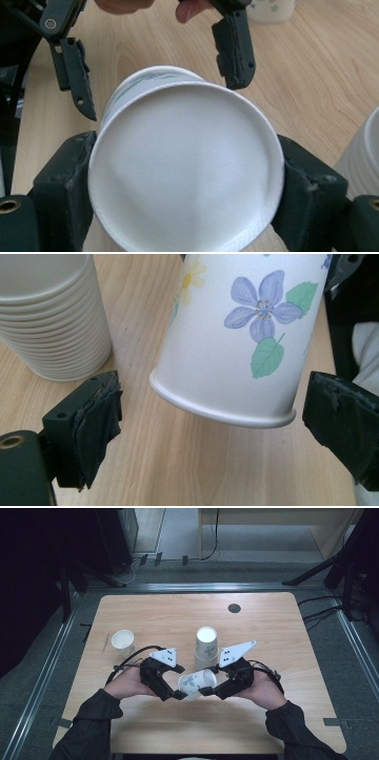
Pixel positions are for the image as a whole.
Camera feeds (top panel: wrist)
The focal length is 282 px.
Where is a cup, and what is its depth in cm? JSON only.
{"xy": [180, 181], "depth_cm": 8.1}
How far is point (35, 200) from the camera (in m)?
0.071
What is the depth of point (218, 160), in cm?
8.0
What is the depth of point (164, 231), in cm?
8.4
